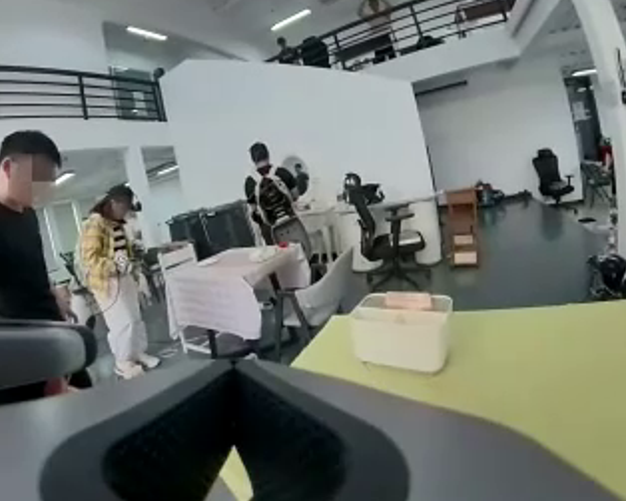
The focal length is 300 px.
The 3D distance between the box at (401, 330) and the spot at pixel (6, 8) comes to 19.3 feet.
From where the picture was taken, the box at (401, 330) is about 2.2 feet away.
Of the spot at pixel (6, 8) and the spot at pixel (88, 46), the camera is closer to the spot at pixel (6, 8).
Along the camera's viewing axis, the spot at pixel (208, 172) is 15.5 feet out.
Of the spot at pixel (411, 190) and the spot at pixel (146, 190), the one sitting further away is the spot at pixel (146, 190).
